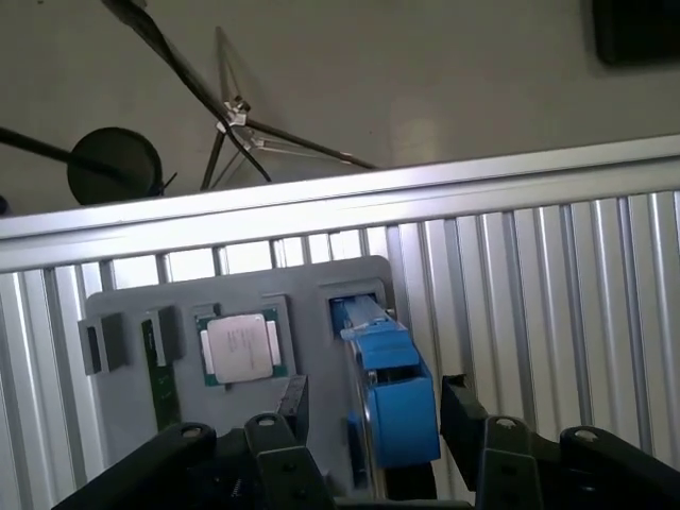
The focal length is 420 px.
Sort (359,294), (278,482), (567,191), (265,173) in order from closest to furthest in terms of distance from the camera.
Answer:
(278,482) < (359,294) < (567,191) < (265,173)

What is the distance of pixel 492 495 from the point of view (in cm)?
7.8

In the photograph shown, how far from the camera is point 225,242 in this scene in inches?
11.59

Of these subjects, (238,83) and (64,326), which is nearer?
(64,326)

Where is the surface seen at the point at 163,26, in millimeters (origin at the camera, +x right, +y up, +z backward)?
(-483, 642, -1139)

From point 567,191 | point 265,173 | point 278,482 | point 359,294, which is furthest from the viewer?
point 265,173

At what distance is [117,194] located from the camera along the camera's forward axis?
103.1 centimetres

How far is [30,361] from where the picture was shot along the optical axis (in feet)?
0.939

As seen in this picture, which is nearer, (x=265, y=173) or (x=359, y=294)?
(x=359, y=294)

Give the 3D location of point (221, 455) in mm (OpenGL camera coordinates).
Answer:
(-29, -48, -104)

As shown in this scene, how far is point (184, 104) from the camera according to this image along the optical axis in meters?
1.114

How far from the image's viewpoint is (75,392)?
286mm

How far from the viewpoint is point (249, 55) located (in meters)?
1.137

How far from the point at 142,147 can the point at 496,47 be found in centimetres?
97.5

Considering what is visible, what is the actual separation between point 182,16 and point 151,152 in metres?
0.410

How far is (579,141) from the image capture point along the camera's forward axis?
1124mm

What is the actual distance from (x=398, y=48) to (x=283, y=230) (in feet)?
3.400

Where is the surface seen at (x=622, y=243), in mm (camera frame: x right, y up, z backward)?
(206, 12, -304)

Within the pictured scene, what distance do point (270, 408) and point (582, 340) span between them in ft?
0.739

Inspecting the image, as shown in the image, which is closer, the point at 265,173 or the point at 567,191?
the point at 567,191

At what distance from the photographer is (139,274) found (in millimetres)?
292

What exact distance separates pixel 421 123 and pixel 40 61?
1035mm

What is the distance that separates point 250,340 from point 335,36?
1096mm
